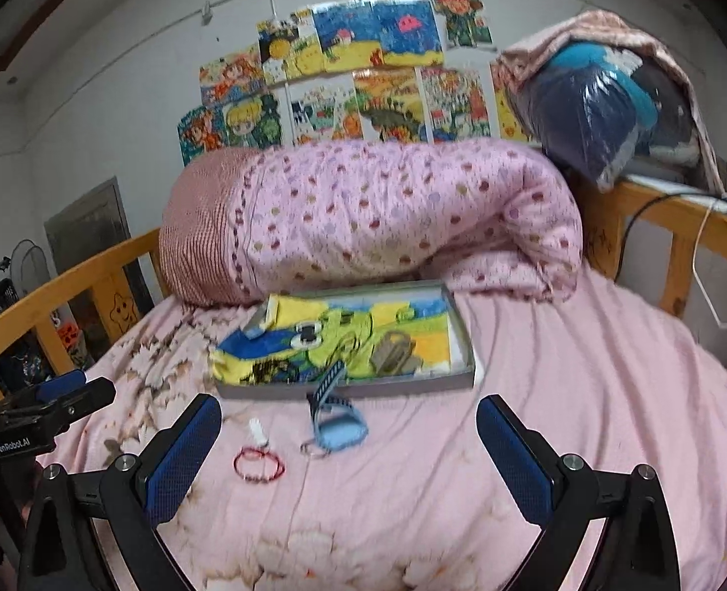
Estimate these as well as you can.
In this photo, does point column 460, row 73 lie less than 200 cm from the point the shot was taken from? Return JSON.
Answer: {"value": true}
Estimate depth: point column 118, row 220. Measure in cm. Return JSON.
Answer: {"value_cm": 123.2}
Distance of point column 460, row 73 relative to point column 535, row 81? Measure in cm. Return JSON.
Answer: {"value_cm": 72.5}
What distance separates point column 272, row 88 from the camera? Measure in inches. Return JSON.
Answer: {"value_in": 40.3}
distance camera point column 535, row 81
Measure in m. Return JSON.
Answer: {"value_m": 0.446}
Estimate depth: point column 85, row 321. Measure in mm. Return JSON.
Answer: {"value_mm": 1493}
